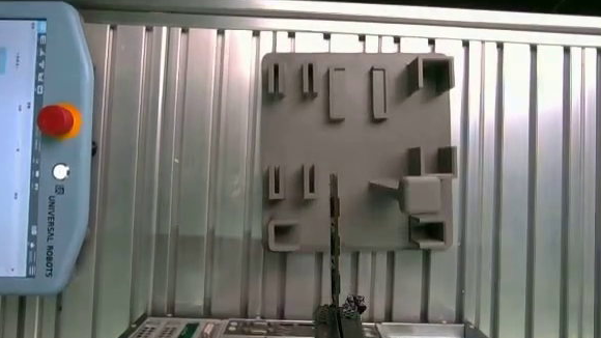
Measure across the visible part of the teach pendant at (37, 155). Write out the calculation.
True size ~ 29.4 cm
Endpoints: (37, 1), (37, 294)
Size in pixels = 294 - 1 = 293 px
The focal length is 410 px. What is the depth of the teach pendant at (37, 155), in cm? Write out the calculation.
Depth = focal length * true size / size in pixels = 410 * 29.4 / 293 = 41.1 cm
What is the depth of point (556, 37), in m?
0.469
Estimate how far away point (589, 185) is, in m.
0.464
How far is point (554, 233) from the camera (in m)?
0.460
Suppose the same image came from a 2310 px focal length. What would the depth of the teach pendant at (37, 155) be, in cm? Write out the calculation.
Depth = focal length * true size / size in pixels = 2310 * 29.4 / 293 = 231.8 cm
